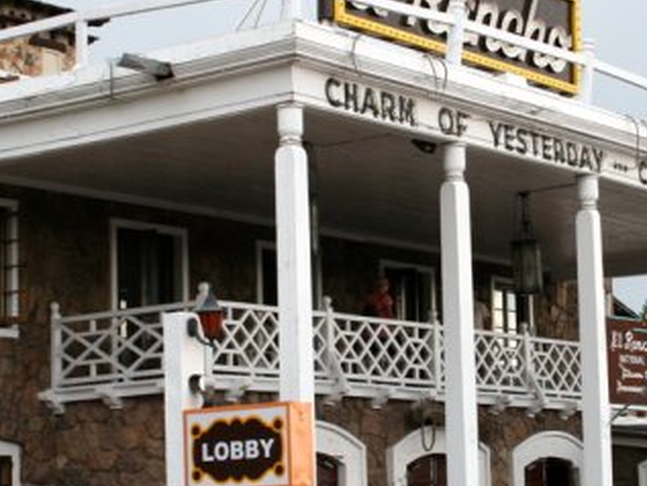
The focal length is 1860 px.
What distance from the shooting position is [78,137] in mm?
19490

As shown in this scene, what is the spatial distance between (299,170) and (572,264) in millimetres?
13701

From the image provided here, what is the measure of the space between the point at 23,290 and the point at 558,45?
293 inches

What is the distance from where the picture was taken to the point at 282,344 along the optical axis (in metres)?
17.9

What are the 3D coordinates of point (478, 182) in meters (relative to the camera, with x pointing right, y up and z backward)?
(1.93, 0.75, -23.16)

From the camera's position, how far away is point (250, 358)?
21894mm

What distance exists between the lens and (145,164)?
21456 millimetres

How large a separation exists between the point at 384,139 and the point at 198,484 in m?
4.83

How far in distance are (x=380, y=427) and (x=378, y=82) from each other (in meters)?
5.74

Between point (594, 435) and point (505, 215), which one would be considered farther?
point (505, 215)

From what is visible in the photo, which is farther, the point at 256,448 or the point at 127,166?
the point at 127,166

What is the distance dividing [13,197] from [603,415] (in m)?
7.39

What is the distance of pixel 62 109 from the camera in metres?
19.6

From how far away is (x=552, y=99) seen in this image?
21.2 metres

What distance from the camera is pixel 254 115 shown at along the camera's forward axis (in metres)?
18.6

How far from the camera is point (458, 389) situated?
19917 mm

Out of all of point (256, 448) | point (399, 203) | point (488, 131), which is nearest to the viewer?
point (256, 448)

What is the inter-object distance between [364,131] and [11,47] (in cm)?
1029

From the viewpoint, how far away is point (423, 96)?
63.9 ft

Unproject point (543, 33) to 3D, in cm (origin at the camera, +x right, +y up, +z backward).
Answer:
(281, 267, -2370)

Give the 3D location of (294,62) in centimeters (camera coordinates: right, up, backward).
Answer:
(-27, 173, -1785)

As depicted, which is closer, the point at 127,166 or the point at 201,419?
the point at 201,419

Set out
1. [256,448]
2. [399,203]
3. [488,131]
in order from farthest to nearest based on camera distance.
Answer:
[399,203] > [488,131] > [256,448]
